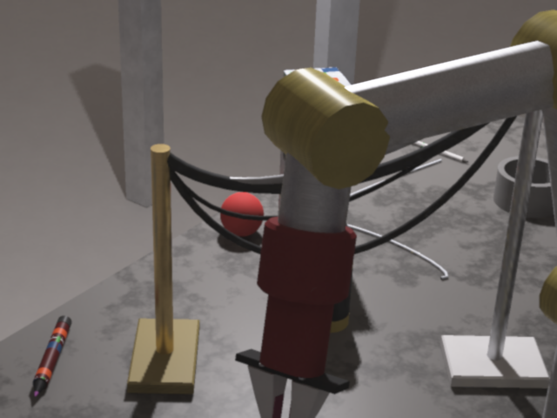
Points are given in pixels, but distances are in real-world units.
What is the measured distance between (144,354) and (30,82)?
124.81 inches

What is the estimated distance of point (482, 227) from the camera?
4.647 feet

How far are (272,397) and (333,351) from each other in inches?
15.75

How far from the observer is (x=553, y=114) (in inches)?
30.04

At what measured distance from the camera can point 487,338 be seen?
3.841ft

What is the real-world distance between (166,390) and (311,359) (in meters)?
0.376

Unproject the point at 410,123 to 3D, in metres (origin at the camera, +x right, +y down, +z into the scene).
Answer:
(0.090, -0.059, 0.725)

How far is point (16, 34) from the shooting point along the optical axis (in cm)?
457.6

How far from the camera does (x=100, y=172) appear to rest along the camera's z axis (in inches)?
136.67

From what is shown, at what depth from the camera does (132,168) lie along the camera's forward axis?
324.3 centimetres

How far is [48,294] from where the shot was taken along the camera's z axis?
2.843m

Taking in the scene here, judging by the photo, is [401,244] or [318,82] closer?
[318,82]

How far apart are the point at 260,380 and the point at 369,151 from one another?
18.7 cm

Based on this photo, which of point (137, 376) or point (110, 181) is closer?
point (137, 376)

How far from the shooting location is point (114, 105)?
3.948 meters

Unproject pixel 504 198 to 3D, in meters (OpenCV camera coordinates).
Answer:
(0.309, -0.014, 1.454)

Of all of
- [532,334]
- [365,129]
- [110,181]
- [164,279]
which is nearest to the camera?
[365,129]
